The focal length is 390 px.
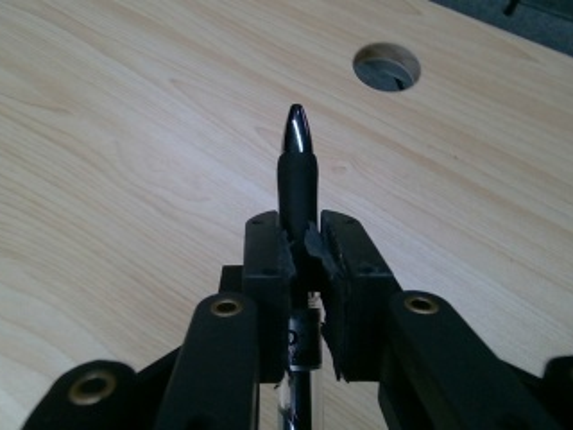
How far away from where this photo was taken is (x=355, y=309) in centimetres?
7.5

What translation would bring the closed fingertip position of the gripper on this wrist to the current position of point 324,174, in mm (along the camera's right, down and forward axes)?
(21, -32, 135)

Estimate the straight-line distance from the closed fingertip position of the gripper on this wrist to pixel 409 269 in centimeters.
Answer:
13.1

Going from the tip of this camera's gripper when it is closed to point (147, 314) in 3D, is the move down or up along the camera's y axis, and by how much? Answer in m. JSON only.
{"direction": "down", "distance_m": 0.047}

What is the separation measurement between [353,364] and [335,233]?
29 mm

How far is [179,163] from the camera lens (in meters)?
0.246

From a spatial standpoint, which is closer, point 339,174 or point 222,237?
point 222,237

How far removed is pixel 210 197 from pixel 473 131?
0.181m

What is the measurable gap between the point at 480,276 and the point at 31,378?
24.5cm

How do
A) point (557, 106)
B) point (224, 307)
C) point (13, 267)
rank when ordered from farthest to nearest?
1. point (557, 106)
2. point (13, 267)
3. point (224, 307)

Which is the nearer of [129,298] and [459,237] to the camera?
[129,298]

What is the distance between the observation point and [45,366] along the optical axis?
191 millimetres

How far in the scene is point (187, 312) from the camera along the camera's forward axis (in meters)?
0.207

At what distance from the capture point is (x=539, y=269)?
228 mm

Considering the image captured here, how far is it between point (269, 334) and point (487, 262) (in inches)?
7.61

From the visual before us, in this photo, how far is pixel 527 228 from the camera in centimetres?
23.8

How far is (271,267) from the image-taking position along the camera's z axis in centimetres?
7.7

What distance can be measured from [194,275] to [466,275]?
153mm

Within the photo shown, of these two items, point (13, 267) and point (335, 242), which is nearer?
point (335, 242)

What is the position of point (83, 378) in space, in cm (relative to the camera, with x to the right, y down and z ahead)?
(-3.0, 2.4, 5.5)

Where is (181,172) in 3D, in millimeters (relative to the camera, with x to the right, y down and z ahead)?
(-67, -27, 243)

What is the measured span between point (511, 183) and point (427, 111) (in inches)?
2.81

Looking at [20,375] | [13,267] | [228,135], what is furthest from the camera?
[228,135]

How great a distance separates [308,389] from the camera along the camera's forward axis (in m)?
0.090

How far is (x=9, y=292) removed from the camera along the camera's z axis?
0.206 m

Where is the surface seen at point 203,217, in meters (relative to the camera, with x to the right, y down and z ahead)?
(-0.050, 0.002, 0.231)

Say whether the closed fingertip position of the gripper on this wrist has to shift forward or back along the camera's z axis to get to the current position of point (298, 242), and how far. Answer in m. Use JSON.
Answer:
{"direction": "back", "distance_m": 0.017}
